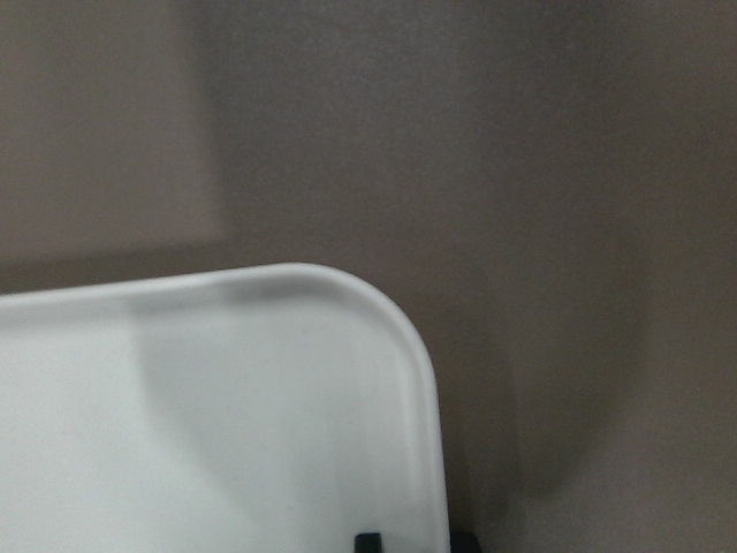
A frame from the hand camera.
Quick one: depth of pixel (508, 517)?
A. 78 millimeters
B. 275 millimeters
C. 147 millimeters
C
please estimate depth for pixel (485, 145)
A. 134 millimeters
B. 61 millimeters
A
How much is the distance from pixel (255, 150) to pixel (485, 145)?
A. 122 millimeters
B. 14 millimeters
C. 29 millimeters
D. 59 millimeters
D
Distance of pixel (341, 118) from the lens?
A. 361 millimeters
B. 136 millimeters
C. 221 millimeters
B
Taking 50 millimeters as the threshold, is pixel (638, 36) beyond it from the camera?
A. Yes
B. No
A
